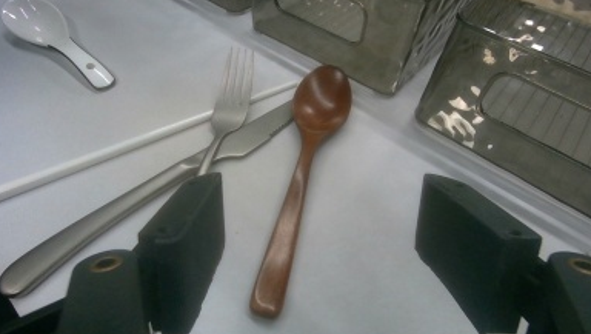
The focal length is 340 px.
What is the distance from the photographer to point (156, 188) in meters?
0.195

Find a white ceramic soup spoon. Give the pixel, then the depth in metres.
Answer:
[48, 34], 0.276 metres

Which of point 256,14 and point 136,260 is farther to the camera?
point 256,14

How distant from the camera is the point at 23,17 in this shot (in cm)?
27.8

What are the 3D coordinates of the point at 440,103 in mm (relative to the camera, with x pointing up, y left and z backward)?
(42, -96, -222)

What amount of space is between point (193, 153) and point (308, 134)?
7.7cm

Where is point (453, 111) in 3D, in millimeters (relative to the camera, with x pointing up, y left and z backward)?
(36, -102, -218)

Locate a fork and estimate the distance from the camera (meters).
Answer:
[228, 103], 0.243 meters

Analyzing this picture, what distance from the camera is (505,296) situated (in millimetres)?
69

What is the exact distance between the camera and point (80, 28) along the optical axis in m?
0.301

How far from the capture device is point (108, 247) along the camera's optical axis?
6.90 inches

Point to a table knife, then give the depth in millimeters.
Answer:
(134, 197), 190 millimeters

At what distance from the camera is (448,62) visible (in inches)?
7.98

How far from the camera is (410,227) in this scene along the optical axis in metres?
0.194

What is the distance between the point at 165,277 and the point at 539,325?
73 millimetres

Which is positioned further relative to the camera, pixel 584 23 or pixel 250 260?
pixel 584 23

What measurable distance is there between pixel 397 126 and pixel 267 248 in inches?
5.23

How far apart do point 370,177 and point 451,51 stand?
0.289 feet

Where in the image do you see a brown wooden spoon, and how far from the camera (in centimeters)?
(303, 173), 20.1 centimeters

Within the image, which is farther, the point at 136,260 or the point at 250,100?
the point at 250,100

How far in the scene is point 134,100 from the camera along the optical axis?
0.810 feet
